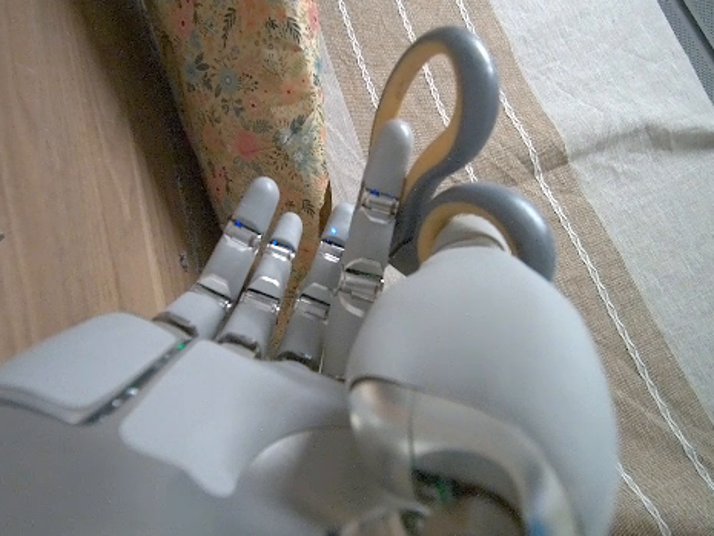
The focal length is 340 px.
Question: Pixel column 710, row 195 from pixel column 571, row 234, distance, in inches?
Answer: about 9.1 in

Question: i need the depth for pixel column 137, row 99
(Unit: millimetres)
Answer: about 307 mm

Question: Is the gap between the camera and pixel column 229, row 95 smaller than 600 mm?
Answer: yes

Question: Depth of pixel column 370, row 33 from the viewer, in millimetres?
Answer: about 685 mm

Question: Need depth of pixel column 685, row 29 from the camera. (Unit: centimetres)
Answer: about 122.9 cm

